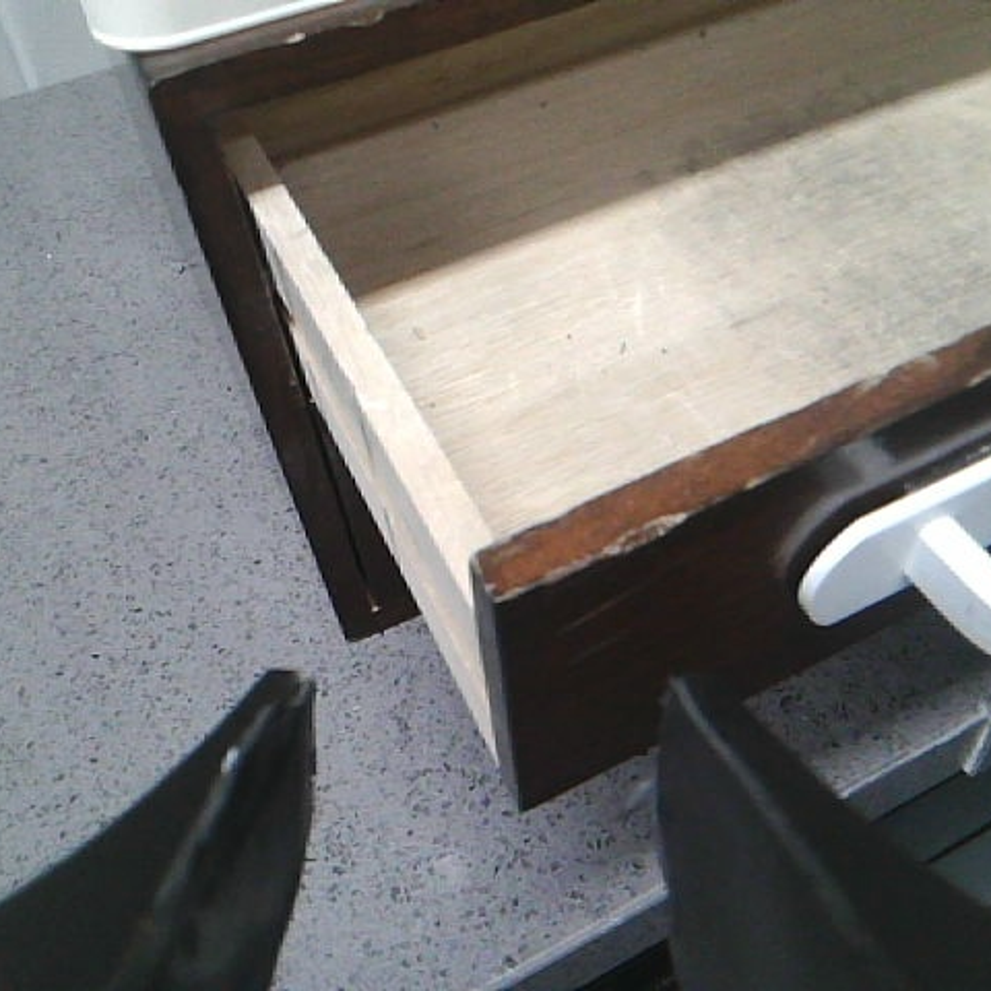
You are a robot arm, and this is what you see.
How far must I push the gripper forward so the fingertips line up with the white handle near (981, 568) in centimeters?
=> 5.1 centimeters.
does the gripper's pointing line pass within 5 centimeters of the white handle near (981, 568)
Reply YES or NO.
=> NO.
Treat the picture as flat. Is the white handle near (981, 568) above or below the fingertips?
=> Above.
